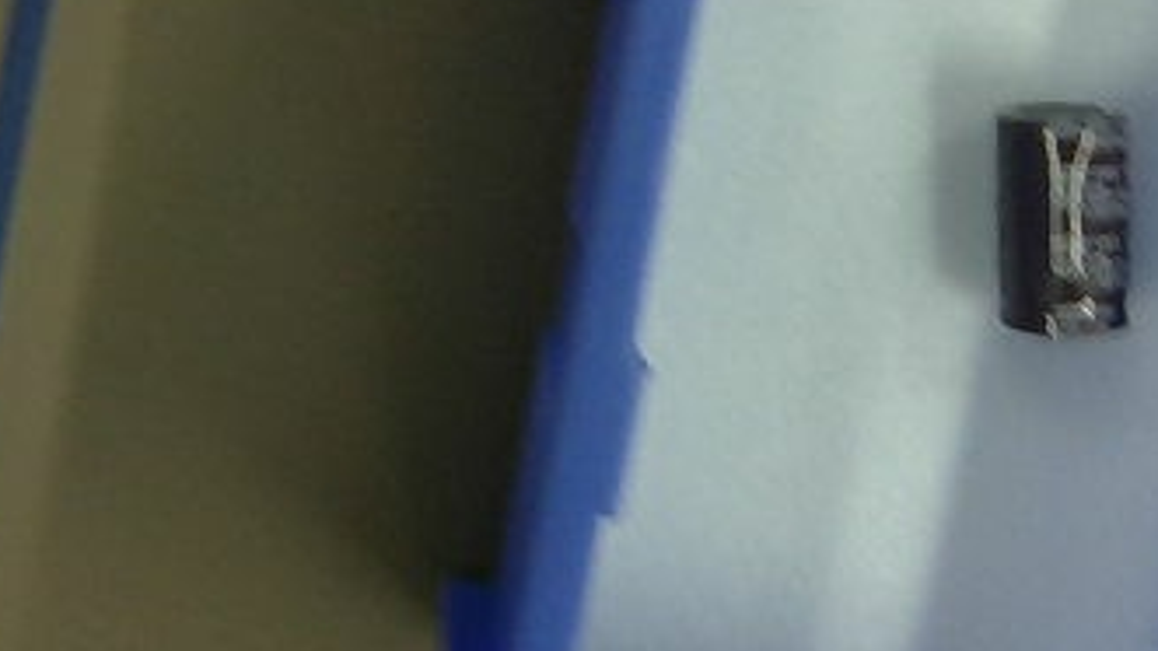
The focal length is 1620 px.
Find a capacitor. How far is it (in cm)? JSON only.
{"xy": [1061, 152], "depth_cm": 40.7}
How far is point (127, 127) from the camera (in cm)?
41.8
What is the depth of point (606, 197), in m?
0.299
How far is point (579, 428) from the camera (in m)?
0.304
